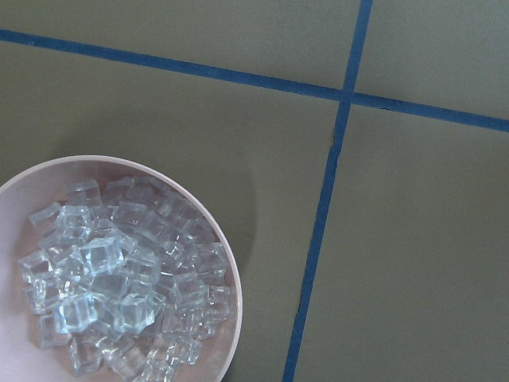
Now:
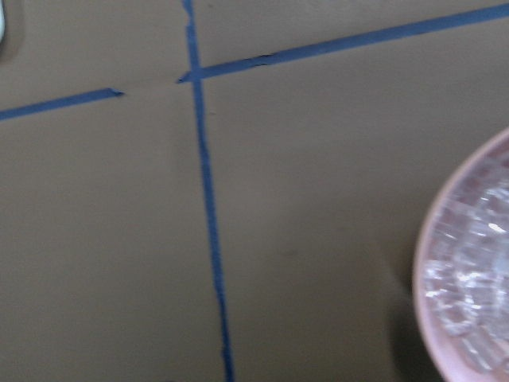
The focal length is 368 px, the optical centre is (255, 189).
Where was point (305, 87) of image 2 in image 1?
[9, 71]
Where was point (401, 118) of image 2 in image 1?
[78, 127]
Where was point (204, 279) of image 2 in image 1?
out of view
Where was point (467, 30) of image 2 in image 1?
[148, 73]
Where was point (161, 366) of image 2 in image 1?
out of view
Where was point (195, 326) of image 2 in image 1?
out of view
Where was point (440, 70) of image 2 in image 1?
[118, 98]
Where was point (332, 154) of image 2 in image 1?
[16, 138]
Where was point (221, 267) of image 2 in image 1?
out of view
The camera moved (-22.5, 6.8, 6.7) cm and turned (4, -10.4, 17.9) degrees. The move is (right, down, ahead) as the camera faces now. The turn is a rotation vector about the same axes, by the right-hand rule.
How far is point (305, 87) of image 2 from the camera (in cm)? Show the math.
Match in image 1: (9, 71)
Lens distortion: small
Without the rotation = (9, 71) rotated by (-4, 10.4, -17.9) degrees = (80, 171)
Parallax in x = 80 - 305 = -225 px
Pixels from centre = 80 - 255 = -175 px
Depth = (focal length · move right - pixels from centre · move ahead) / parallax = (368 · (-22.5) - (-175) · 6.7) / (-225) = (-8280 - (-1172.5)) / (-225) = -7107.5 / (-225) = 31.6 cm
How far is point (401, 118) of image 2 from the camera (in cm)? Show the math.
Match in image 1: (78, 127)
Lens distortion: small
Without the rotation = (78, 127) rotated by (-4, 10.4, -17.9) degrees = (148, 199)
Parallax in x = 148 - 401 = -253 px
Pixels from centre = 148 - 255 = -107 px
Depth = (focal length · move right - pixels from centre · move ahead) / parallax = (368 · (-22.5) - (-107) · 6.7) / (-253) = (-8280 - (-716.9)) / (-253) = -7563.1 / (-253) = 29.9 cm
